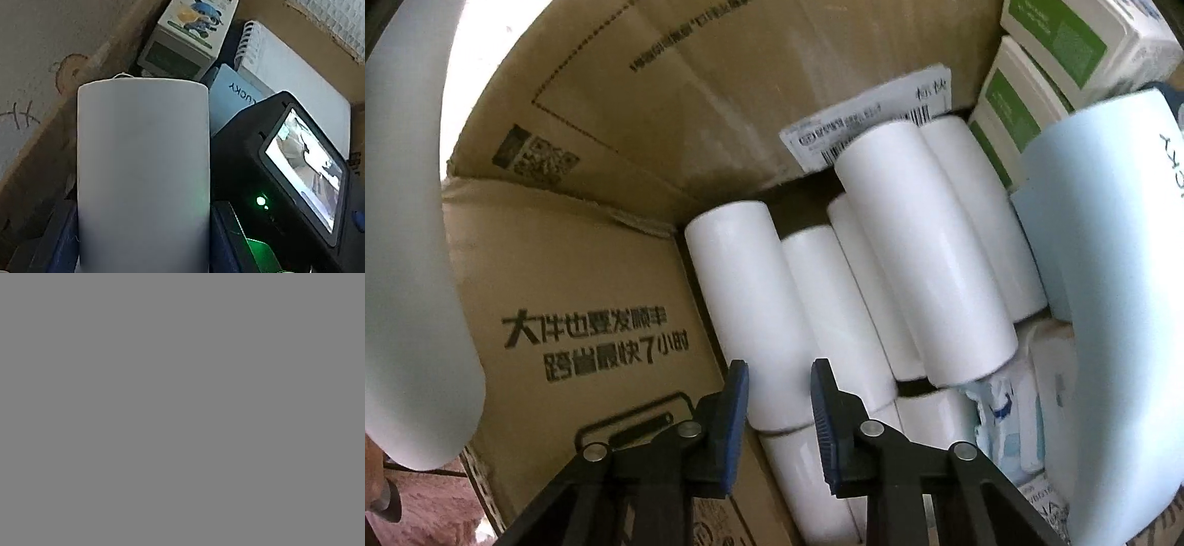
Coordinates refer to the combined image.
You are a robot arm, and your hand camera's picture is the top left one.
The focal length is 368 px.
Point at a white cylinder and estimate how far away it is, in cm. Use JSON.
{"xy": [142, 227], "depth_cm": 9.7}
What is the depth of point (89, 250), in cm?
10.2
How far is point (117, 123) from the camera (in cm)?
10.4
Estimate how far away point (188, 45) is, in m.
0.24
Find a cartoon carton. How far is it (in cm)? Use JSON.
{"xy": [195, 24], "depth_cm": 24.6}
